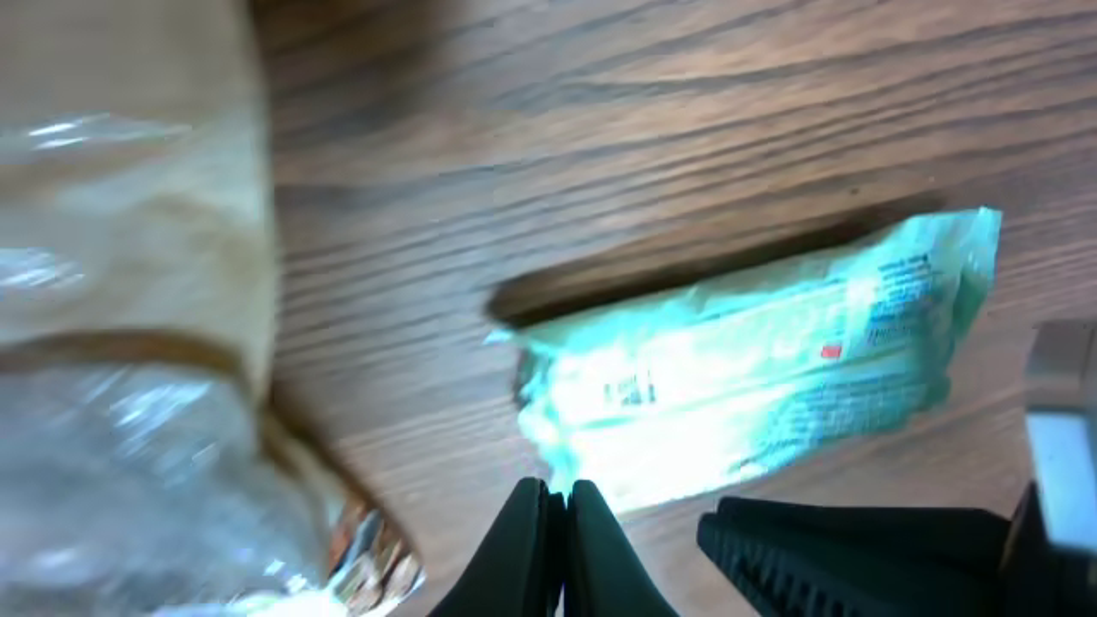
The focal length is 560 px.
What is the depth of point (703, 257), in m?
0.15
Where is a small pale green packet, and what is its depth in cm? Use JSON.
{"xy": [695, 383], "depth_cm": 14.8}
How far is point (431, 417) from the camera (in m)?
0.16
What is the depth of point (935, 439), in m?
0.24
